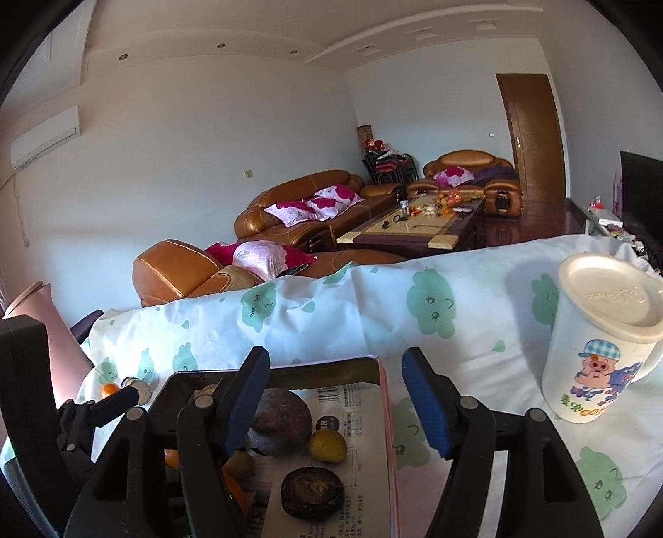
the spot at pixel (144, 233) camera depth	180 centimeters
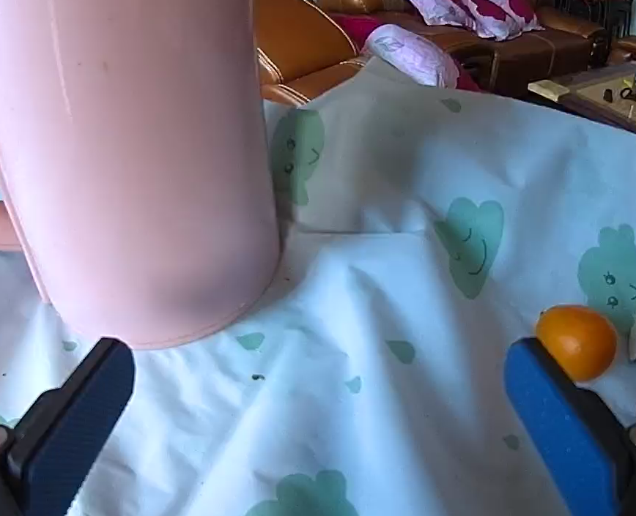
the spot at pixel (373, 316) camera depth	19 centimeters
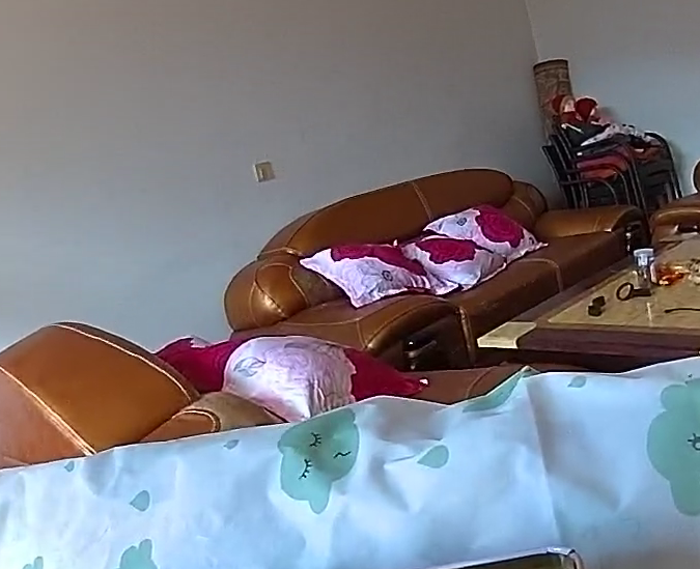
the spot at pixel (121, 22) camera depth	255 centimeters
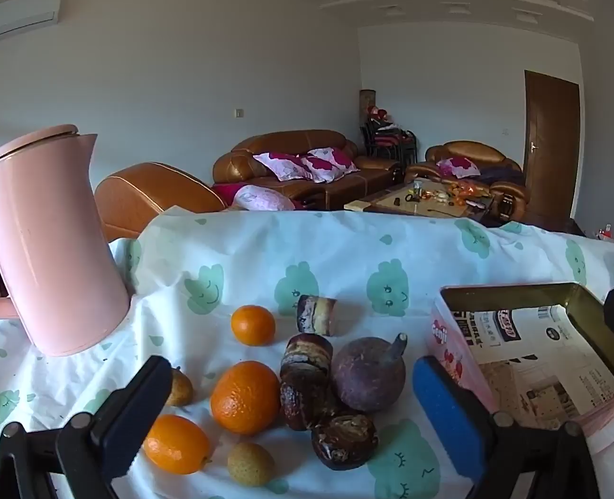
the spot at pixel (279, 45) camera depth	273 centimeters
